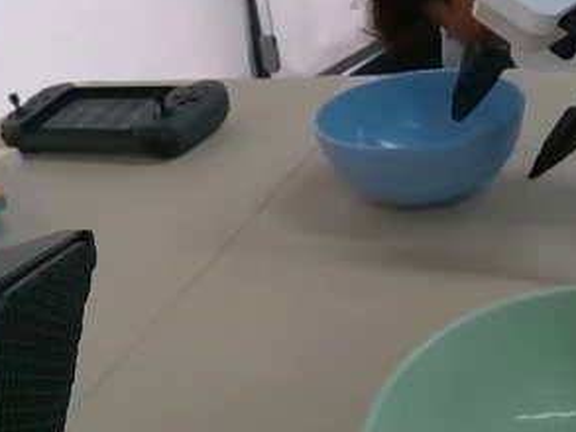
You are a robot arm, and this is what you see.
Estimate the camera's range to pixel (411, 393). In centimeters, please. 25.4 cm.
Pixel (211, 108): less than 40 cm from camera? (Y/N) N.
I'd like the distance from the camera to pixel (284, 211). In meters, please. 0.515 m.
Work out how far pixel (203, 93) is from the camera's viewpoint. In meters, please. 0.669 m.
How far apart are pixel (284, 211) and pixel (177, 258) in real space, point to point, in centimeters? 7.8 cm.
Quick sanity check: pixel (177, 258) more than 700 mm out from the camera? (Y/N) N.
